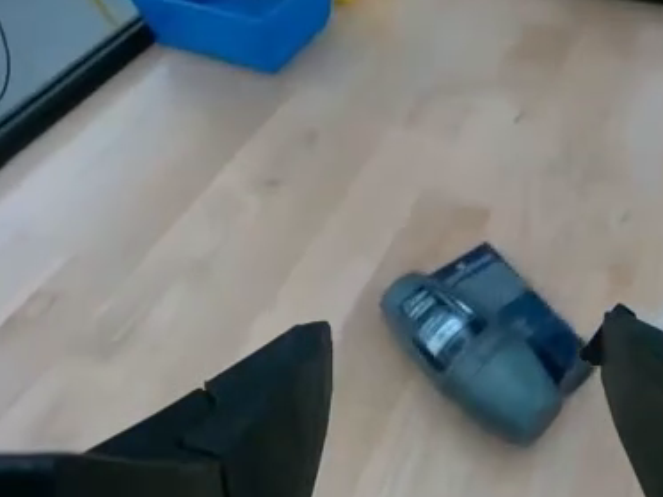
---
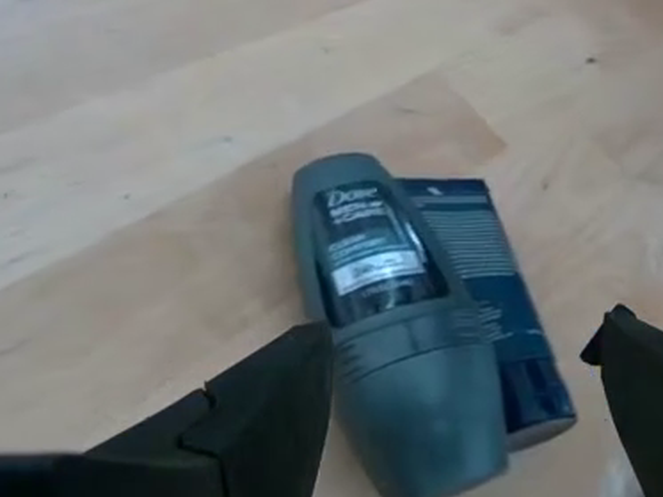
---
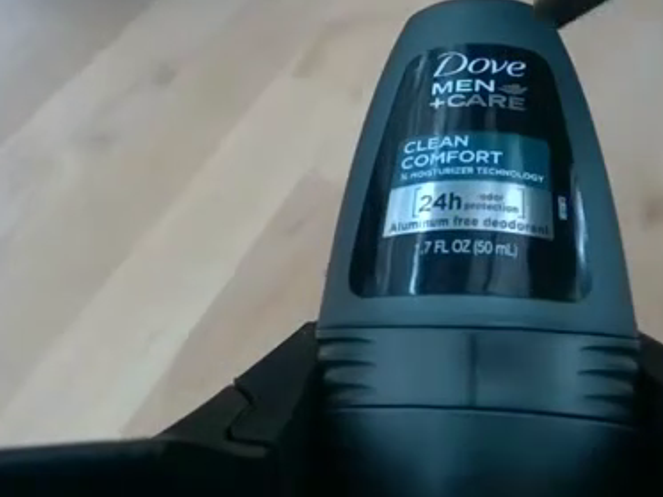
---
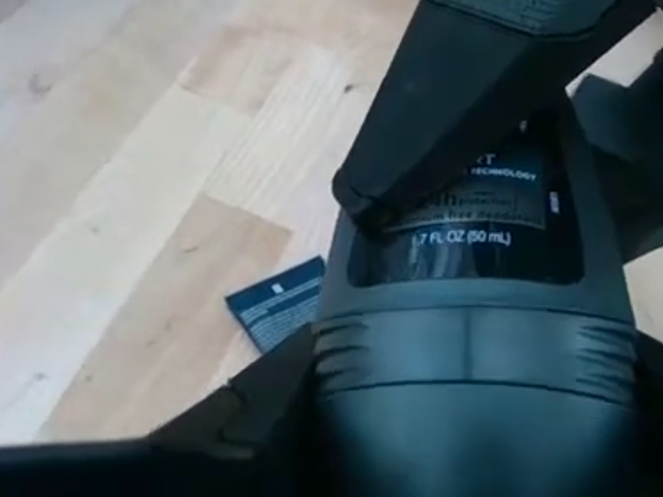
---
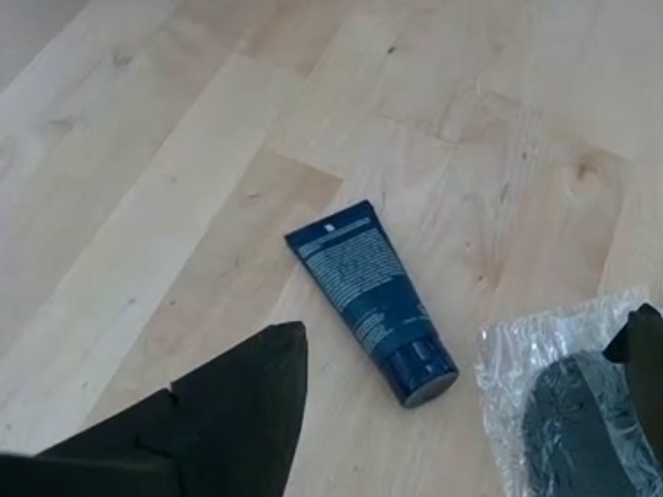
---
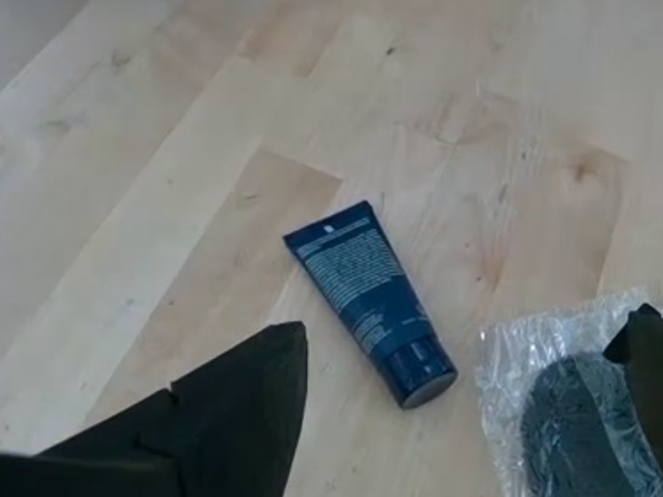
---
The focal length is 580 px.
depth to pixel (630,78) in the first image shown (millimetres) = 413
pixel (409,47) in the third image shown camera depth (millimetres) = 102
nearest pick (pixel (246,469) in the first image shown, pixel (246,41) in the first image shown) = pixel (246,469) in the first image shown
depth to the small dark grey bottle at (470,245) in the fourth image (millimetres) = 79
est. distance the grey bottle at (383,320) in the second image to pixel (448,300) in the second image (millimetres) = 20
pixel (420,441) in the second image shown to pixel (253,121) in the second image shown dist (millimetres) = 130
